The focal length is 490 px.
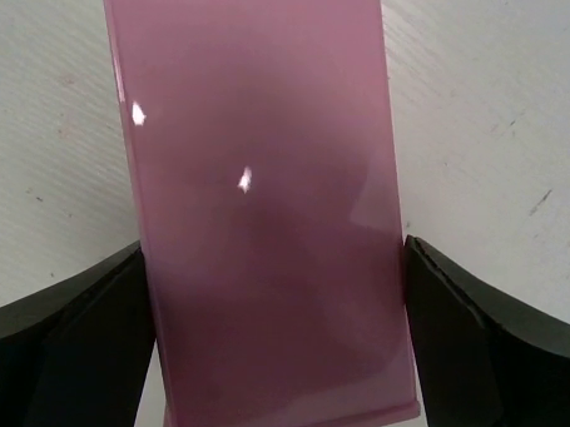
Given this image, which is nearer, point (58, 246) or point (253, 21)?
point (253, 21)

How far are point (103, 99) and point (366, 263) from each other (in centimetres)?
13.4

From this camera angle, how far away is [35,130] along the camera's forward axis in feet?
0.68

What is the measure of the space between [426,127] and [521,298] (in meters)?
0.10

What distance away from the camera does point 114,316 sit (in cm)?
11.0

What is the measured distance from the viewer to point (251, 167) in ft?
0.41

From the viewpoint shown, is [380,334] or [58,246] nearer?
[380,334]

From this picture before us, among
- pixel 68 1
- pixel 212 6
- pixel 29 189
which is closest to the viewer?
pixel 212 6

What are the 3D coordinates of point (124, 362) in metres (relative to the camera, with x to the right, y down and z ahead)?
(-0.037, 0.035, 0.117)

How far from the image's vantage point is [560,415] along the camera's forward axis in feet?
0.19

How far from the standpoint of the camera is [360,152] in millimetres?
129

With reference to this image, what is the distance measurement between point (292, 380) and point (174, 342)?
34 millimetres

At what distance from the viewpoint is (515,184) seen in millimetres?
224

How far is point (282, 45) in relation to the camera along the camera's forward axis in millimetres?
121

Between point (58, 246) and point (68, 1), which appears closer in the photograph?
point (68, 1)

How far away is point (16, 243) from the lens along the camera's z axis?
0.22 metres

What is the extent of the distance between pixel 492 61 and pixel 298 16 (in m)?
0.12

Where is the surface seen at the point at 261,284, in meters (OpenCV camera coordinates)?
(-0.006, 0.019, 0.131)

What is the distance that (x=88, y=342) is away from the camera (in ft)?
0.32

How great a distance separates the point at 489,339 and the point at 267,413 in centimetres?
7.7

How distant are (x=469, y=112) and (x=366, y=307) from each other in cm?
11.9

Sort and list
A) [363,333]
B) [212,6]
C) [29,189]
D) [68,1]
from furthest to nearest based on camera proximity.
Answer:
[29,189]
[68,1]
[363,333]
[212,6]

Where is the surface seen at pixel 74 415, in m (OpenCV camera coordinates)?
(-0.039, 0.037, 0.093)
